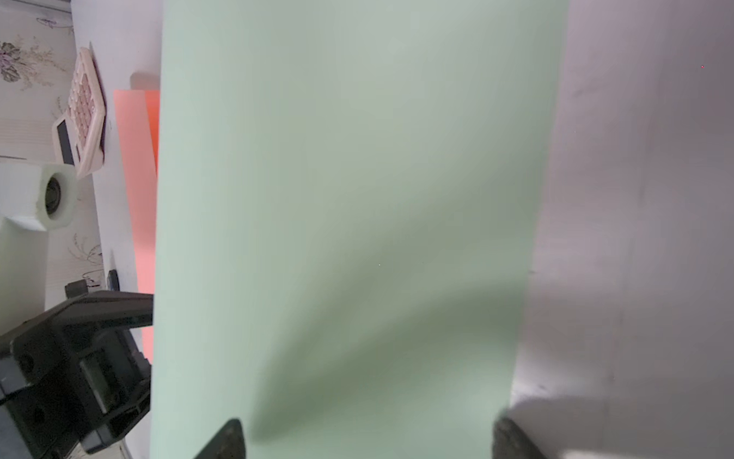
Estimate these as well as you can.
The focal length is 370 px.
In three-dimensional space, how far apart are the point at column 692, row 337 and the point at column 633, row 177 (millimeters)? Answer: Approximately 29 mm.
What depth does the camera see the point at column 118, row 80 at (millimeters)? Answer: Its depth is about 391 mm.
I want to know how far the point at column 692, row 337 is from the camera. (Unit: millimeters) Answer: 68 mm from the camera.
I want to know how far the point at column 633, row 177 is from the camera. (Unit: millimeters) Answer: Looks like 70 mm.
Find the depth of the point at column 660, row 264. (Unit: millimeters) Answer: 70 mm or so.
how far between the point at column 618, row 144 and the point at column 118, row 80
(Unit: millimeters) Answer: Somewhere around 469 mm.
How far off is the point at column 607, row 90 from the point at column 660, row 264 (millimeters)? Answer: About 32 mm.
